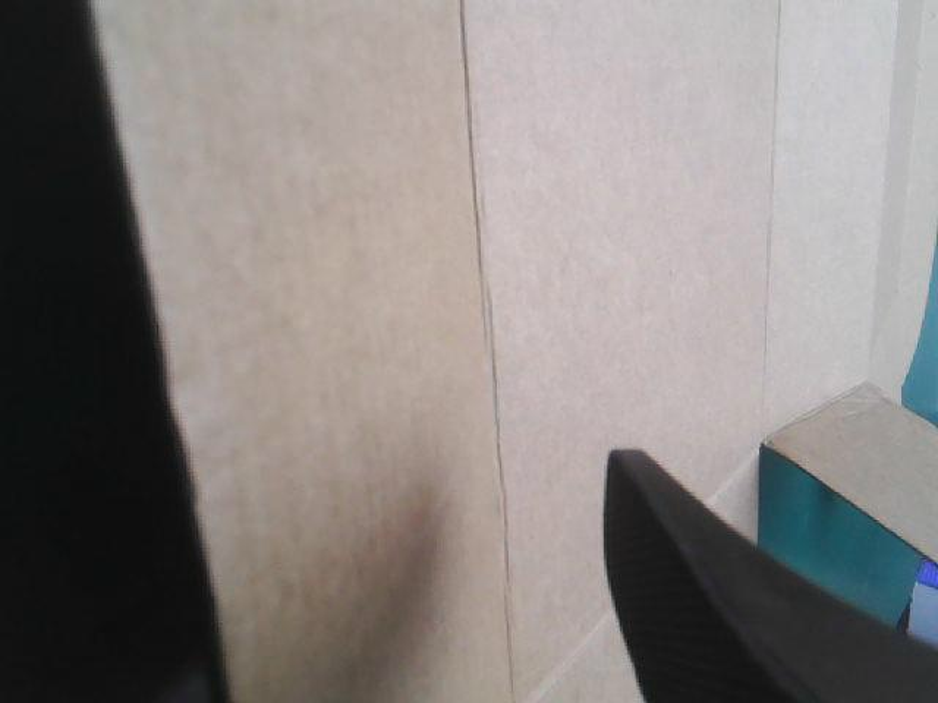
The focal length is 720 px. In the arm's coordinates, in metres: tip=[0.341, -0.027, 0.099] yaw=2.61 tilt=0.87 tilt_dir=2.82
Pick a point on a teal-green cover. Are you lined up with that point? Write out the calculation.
Teal-green cover: at (812, 527)
Spot straight below the gripper: (369, 467)
Error right in the image ≈ 0.276 m
Error up in the image ≈ -0.126 m
Image right, in the arm's axes = (cos(yaw), sin(yaw)) = (cos(2.61), sin(2.61)) = (-0.862, 0.507)
Image up, in the arm's axes = (-sin(yaw), cos(yaw)) = (-0.507, -0.862)
Move = error right · image right + error up · image up = 0.276 · (-0.862, 0.507) + (-0.126) · (-0.507, -0.862) = (-0.174, 0.249) m
New position = tip + move = (0.341, -0.027) + (-0.174, 0.249) = (0.167, 0.222) m
Distance to move = √((-0.174)² + 0.249²) = 0.304 m
Lined up (within 0.02 m)? 0.304 ≥ 0.02, so no
